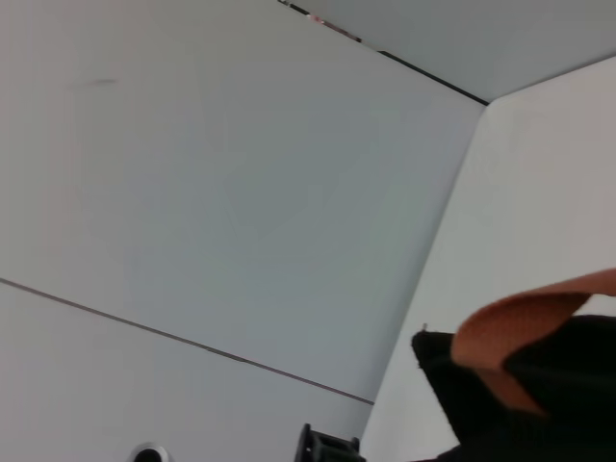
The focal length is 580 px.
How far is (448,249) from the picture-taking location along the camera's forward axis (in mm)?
674

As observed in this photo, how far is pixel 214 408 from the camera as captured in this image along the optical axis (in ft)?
2.205

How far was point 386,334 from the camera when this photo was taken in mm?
720

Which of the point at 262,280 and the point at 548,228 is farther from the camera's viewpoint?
the point at 262,280

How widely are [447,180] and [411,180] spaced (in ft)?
0.156

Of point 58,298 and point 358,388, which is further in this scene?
point 358,388

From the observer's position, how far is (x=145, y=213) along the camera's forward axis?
0.639 m

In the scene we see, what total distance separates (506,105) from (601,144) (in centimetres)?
19.3

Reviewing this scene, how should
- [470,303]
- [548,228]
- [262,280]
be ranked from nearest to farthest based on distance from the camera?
[548,228]
[470,303]
[262,280]

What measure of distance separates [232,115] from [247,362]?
11.17 inches

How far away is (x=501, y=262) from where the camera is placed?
0.564 meters

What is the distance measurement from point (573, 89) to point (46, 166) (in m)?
0.533

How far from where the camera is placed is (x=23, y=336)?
0.616 metres

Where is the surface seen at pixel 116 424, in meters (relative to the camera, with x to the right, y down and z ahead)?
(-0.217, 0.211, 0.646)

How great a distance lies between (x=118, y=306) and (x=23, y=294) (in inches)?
3.74

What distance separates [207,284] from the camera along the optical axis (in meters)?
0.662

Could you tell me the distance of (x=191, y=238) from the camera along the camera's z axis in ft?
2.145

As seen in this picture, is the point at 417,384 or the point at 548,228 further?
the point at 417,384

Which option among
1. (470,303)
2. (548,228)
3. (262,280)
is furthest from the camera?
(262,280)

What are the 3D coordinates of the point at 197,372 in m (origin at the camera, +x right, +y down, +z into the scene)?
(-0.132, 0.159, 0.665)

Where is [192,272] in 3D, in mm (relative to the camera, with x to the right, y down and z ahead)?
(-138, 45, 656)

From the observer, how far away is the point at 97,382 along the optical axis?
63.8 cm

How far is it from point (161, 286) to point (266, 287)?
118mm
